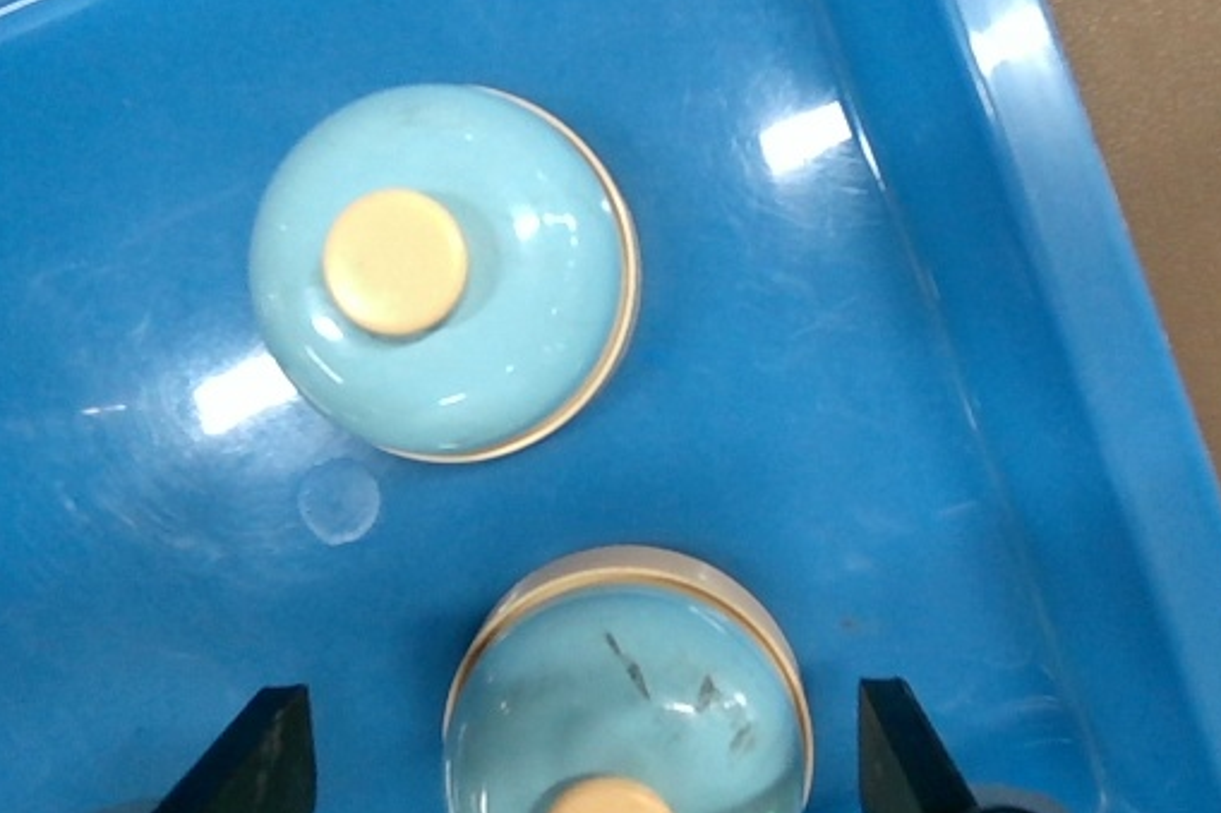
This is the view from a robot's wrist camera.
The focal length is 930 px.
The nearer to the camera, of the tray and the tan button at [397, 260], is the tan button.
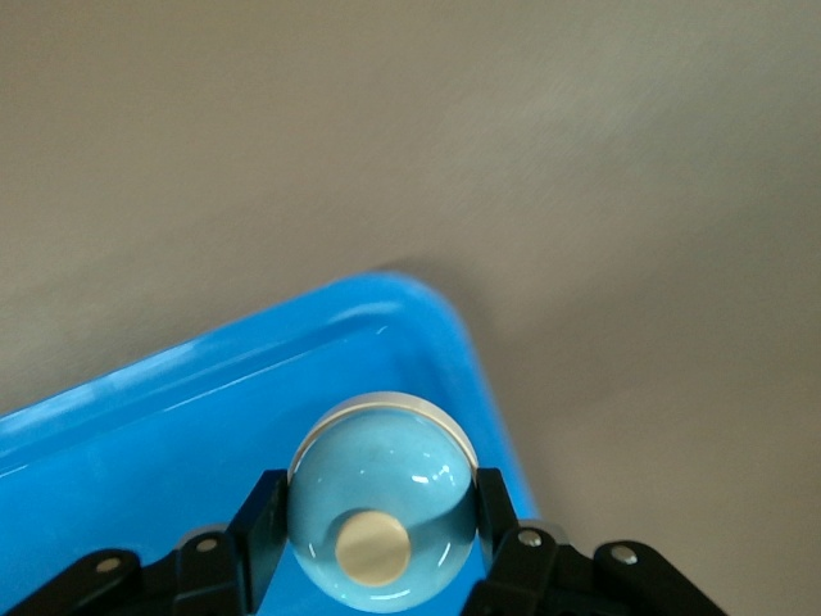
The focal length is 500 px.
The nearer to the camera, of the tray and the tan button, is the tan button.
